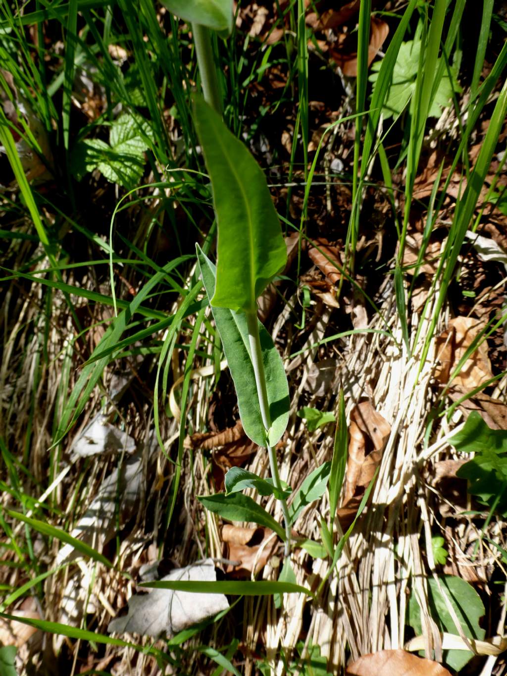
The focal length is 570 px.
[request] Which has the larger depth value, the green grass blade at (229,587) or the brown leaf fragment at (362,445)?
[reply] The brown leaf fragment
[request] closer one? point (99,578) / point (384,525)
[reply] Point (384,525)
[request] What depth would a depth sensor at the camera report for the small green seedling at (315,418) in cm? A rough figure will do.
[reply] 31 cm
[request] Am I right that the fallen beech leaf at (171,605) is closer to the camera than point (252,0), or not?
[reply] Yes
